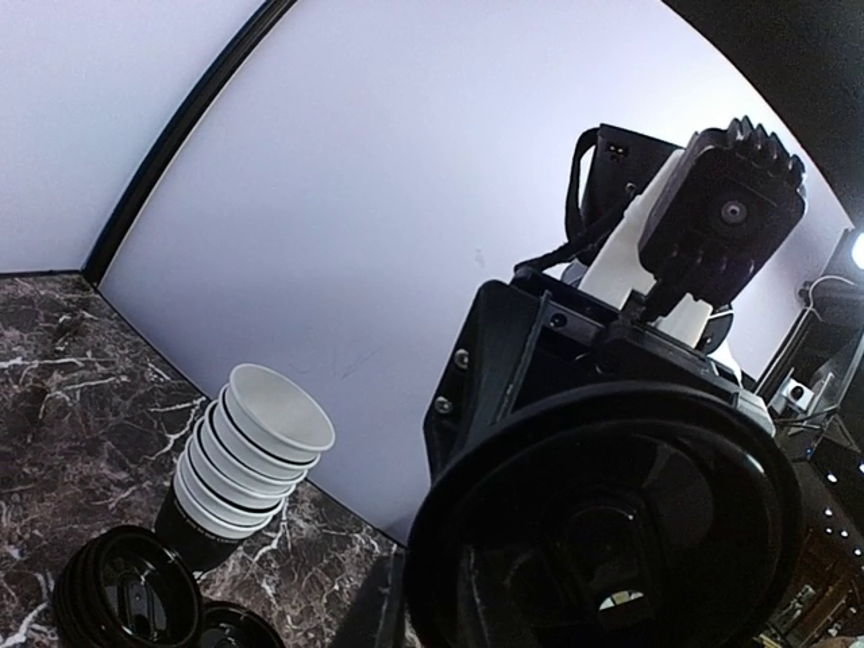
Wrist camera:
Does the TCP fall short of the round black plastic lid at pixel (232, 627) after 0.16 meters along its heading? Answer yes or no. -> No.
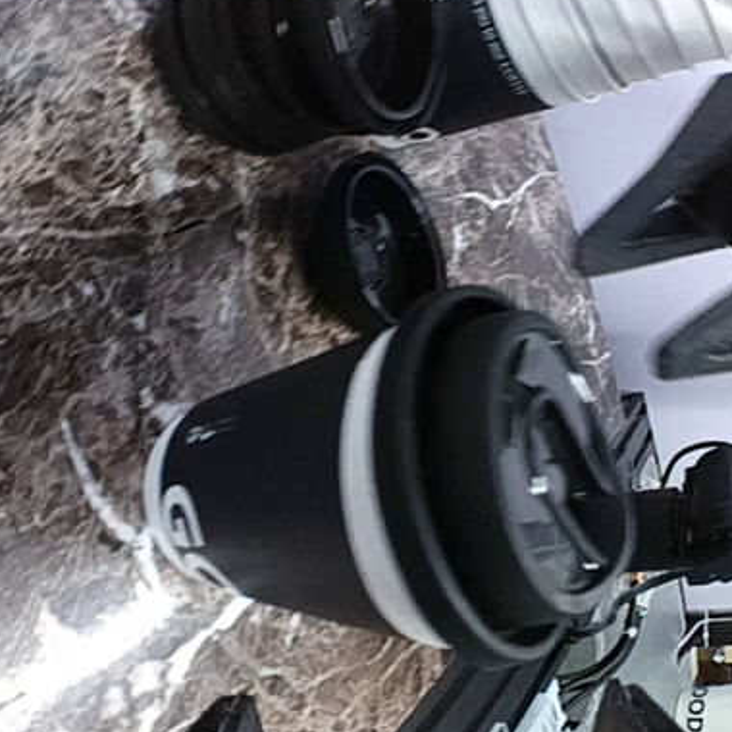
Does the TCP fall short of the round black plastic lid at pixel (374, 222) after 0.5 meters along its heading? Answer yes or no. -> No.
